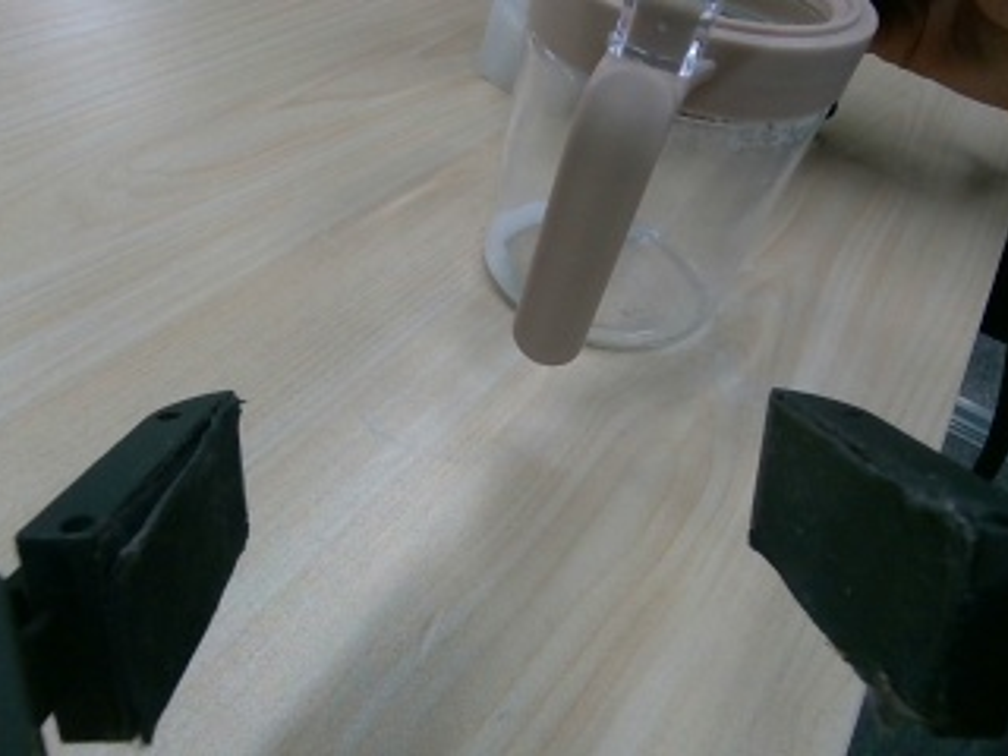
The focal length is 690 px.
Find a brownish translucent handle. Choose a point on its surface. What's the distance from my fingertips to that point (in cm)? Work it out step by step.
Where the fingertips would meet: pixel (505, 423), depth ~ 11.4 cm
Brownish translucent handle: pixel (631, 102), depth ~ 12.7 cm
Forward = object depth - fingertip depth = 12.7 - 11.4 = 1.3 cm
Right of the fingertips ~ 2.5 cm
Down from the fingertips ~ -5.9 cm
Total distance = sqrt(forward**2 + right**2 + down**2) = sqrt(1.3**2 + 2.5**2 + (-5.9)**2) = 6.5 cm
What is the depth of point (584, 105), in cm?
13.1
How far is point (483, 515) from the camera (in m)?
0.164
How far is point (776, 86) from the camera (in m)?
0.143
